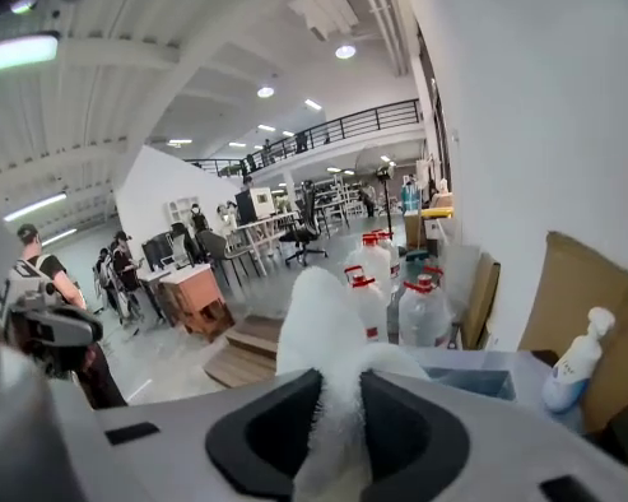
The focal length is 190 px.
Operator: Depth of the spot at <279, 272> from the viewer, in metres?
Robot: 2.850 m
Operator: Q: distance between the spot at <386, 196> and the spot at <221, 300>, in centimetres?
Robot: 243.4 cm
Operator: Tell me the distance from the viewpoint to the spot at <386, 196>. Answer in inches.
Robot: 93.6 in
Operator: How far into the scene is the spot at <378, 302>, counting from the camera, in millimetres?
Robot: 940 mm
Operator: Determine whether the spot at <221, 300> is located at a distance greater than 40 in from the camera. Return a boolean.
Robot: true
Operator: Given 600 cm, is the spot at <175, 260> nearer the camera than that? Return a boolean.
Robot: true
